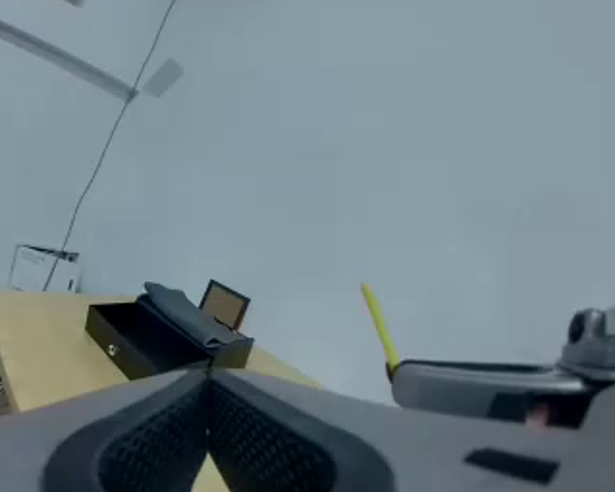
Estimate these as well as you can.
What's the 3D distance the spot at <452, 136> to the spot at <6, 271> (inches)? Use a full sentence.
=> The spot at <452, 136> and the spot at <6, 271> sit about 61 in from each other.
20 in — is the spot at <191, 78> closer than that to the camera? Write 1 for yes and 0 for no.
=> 0
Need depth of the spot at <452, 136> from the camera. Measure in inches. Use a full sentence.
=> The camera depth at the spot at <452, 136> is 27 in.
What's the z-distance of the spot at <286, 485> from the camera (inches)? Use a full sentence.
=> Seen from the camera, the spot at <286, 485> lies at a depth of 3 in.
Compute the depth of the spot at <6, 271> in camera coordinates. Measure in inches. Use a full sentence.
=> The distance between the lens and the spot at <6, 271> is 29 in.
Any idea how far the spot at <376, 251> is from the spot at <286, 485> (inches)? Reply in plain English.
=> Straight-line distance, the spot at <376, 251> to the spot at <286, 485>: 27 in.
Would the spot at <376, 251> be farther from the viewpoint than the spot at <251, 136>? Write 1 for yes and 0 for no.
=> 0
